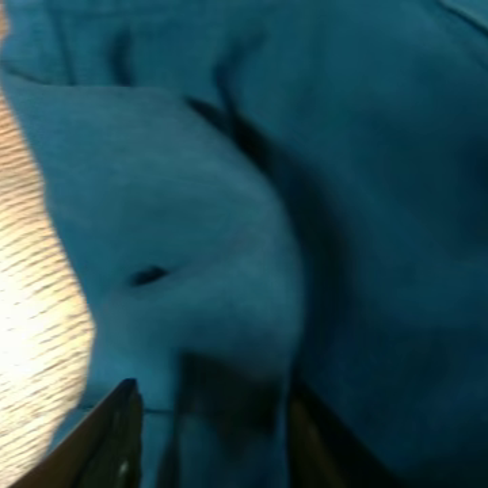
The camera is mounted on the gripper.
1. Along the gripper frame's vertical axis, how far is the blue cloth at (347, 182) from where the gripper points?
Up: 29 millimetres.
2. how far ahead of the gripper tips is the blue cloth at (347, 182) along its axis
Around 62 millimetres.
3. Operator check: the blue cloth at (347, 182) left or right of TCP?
Right.
